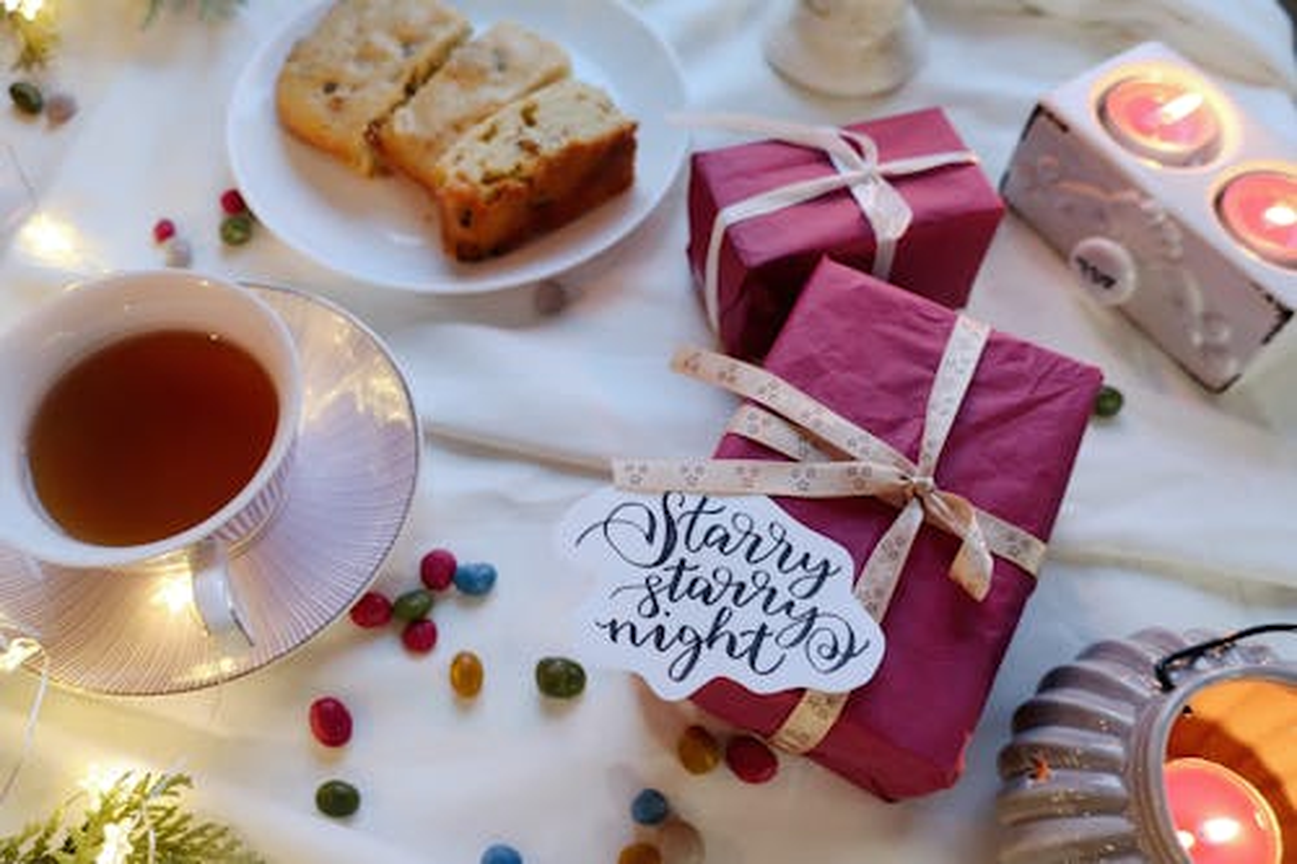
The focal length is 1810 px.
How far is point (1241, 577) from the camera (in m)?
0.549
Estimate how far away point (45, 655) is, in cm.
49.0
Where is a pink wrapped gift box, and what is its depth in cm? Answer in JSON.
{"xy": [979, 463], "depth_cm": 50.4}
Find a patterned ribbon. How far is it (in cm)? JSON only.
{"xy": [846, 473], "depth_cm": 49.5}
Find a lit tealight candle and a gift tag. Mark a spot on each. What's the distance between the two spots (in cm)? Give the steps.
Lit tealight candle: at (1220, 816), depth ~ 47.0 cm
Gift tag: at (717, 595), depth ~ 48.2 cm
Gap across the image ~ 14.2 cm
Depth gap = 48.2 - 47.0 = 1.2 cm
Straight-line distance = sqrt(gap across the image**2 + depth gap**2) = sqrt(14.2**2 + 1.2**2) = 14.3 cm
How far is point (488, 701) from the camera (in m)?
0.520
